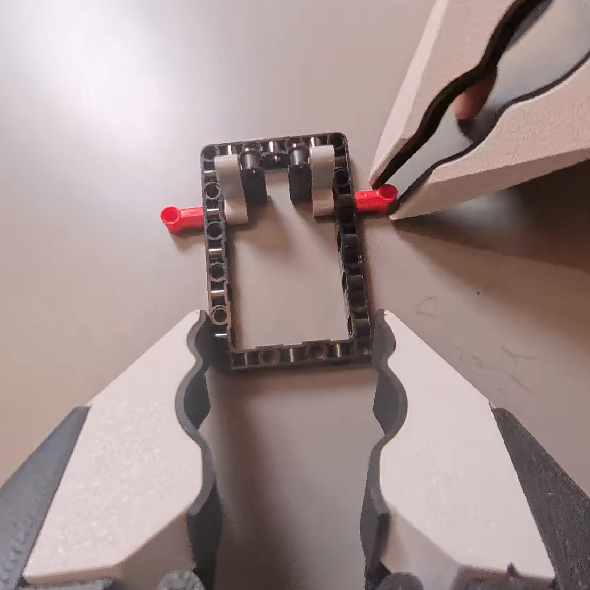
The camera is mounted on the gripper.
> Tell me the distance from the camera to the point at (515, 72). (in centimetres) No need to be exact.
Looks like 19cm.
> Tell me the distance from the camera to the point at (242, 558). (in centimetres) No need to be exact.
Looks like 13cm.
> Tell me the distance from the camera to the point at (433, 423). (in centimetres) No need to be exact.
Looks like 9cm.
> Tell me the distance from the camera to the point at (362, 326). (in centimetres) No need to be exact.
Looks like 15cm.
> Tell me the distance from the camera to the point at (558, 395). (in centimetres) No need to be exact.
Looks like 15cm.
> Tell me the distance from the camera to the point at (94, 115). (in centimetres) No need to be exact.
Looks like 19cm.
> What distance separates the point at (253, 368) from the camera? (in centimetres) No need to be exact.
Somewhere near 15cm.
